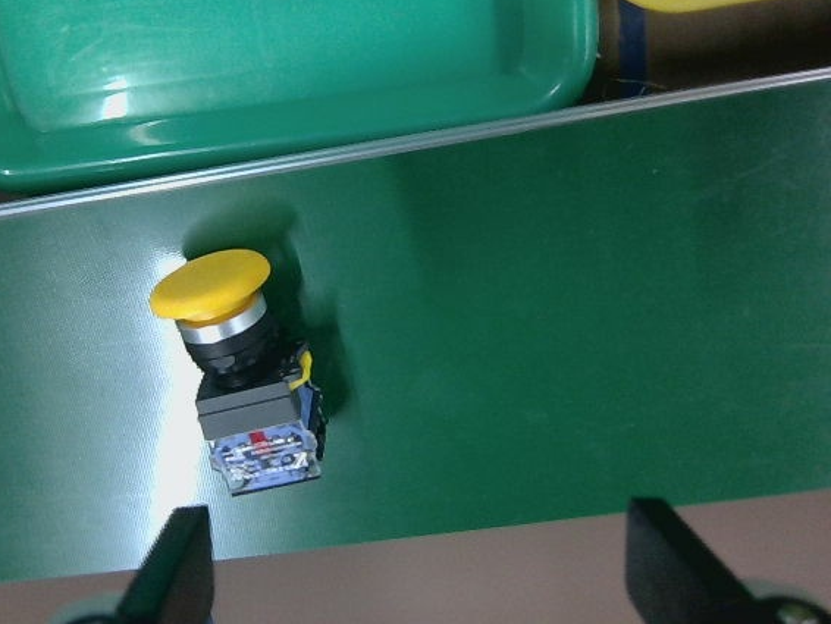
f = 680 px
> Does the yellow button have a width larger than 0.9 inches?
yes
